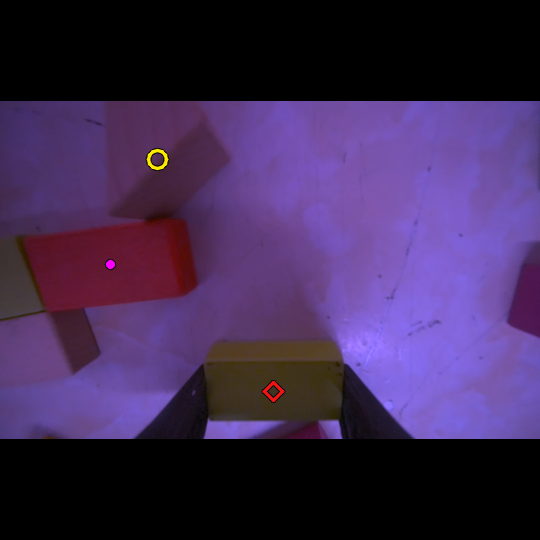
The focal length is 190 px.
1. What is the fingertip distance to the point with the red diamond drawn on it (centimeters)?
1.3 cm
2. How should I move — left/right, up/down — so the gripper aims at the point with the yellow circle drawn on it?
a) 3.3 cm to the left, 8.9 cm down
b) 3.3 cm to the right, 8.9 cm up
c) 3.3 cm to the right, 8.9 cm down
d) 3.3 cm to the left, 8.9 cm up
d) 3.3 cm to the left, 8.9 cm up
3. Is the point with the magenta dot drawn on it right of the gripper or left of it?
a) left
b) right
a) left
